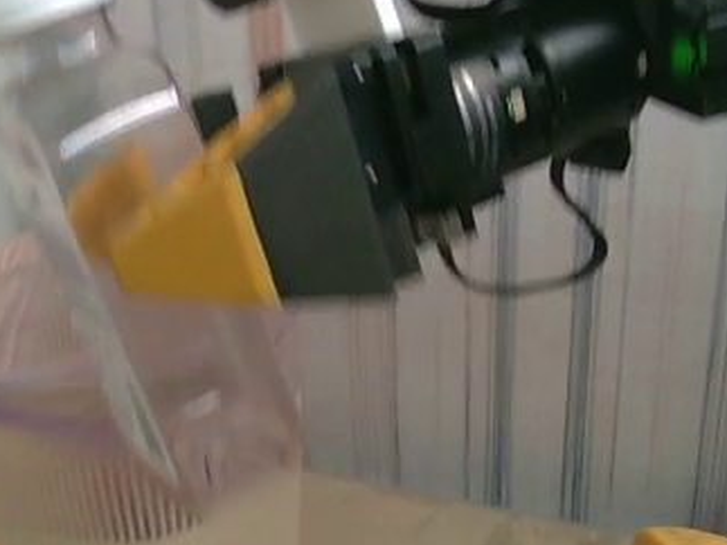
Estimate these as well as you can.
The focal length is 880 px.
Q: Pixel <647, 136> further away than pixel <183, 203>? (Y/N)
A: Y
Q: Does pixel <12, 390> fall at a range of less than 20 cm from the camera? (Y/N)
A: N
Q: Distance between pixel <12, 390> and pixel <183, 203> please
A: around 27.8 cm
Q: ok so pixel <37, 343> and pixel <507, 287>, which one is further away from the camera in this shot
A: pixel <507, 287>
